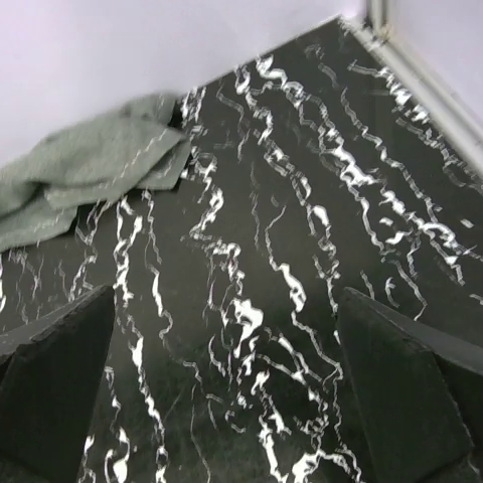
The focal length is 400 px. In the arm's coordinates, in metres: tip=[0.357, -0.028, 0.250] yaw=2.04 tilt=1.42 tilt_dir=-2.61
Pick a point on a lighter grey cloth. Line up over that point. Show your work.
Lighter grey cloth: pixel (124, 150)
Going straight down, the gripper lands at: (319, 397)
Gap right in the picture ≈ -0.198 m
Gap up in the picture ≈ 0.300 m
Picture right, in the arm's axes = (cos(yaw), sin(yaw)) = (cos(2.04), sin(2.04)) = (-0.452, 0.892)
Picture up, in the arm's axes = (-sin(yaw), cos(yaw)) = (-0.892, -0.452)
Move = gap right * picture right + gap up * picture up = -0.198 * (-0.452, 0.892) + 0.300 * (-0.892, -0.452) = (-0.178, -0.312) m
Target = tip + move = (0.357, -0.028) + (-0.178, -0.312) = (0.179, -0.340) m
Distance to move = sqrt((-0.178)^2 + (-0.312)^2) = 0.359 m
Lined up to begin with (within 0.02 m)? 0.359 >= 0.02, so no
